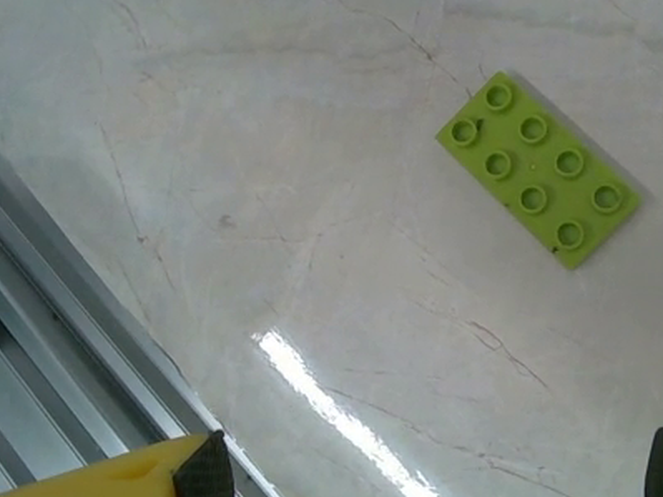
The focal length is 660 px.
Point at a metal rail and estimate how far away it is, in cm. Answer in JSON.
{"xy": [20, 303], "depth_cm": 26.9}
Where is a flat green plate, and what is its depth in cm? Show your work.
Location: (537, 168)
Edges: (473, 98), (611, 235)
Size in the image = √((611 - 473)² + (235 - 98)²) = 194 px
Real size ≈ 6.4 cm
Distance from the camera = focal length · real size / size in the image = 660 · 6.4 / 194 = 21.8 cm
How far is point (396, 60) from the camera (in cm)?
23.8
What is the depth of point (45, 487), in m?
0.073
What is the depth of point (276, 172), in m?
0.245
